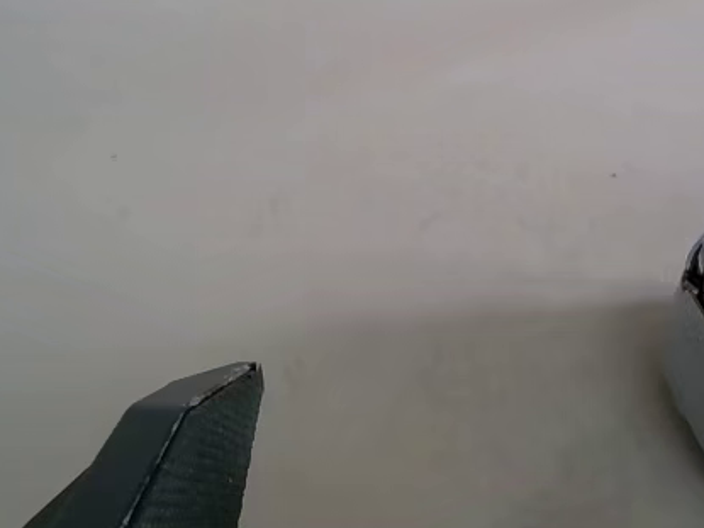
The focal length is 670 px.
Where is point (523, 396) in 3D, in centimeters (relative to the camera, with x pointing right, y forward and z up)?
(4.0, 15.0, -3.1)

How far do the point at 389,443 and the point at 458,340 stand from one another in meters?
0.038

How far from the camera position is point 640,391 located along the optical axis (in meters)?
0.150

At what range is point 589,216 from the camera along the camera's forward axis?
214 mm

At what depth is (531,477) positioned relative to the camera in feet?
0.434

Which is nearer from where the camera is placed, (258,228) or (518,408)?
(518,408)

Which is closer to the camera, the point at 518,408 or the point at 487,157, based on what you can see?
the point at 518,408

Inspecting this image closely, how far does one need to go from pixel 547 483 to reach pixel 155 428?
8.9cm

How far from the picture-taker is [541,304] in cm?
17.7

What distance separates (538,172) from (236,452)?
17.9 cm

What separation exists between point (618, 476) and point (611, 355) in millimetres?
38

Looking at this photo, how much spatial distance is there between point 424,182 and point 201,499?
0.170 metres

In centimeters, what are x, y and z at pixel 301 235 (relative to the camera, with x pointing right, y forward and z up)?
(-1.5, 20.6, 0.8)

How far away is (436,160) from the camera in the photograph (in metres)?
0.243

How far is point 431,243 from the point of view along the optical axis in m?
0.203

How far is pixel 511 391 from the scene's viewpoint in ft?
0.498

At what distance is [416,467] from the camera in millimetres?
135

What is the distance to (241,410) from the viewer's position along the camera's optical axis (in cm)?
9.3

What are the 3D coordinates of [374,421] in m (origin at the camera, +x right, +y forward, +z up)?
(0.005, 0.144, -0.035)
